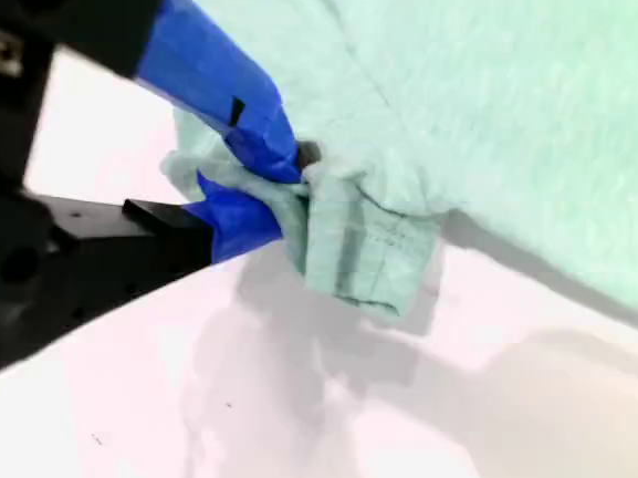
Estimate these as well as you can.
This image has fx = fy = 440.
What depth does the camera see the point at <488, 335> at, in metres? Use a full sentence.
From the viewpoint of this photo, the point at <488, 335> is 0.083 metres away.
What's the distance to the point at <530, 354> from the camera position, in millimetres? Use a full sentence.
The camera sees the point at <530, 354> at a depth of 79 millimetres.
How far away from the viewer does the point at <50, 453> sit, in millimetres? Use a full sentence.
The estimated depth of the point at <50, 453> from the camera is 172 millimetres.
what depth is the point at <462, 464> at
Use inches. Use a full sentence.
Looking through the camera, the point at <462, 464> is about 3.3 inches away.
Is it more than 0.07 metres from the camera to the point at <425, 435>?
Yes.
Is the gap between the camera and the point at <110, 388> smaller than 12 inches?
Yes.
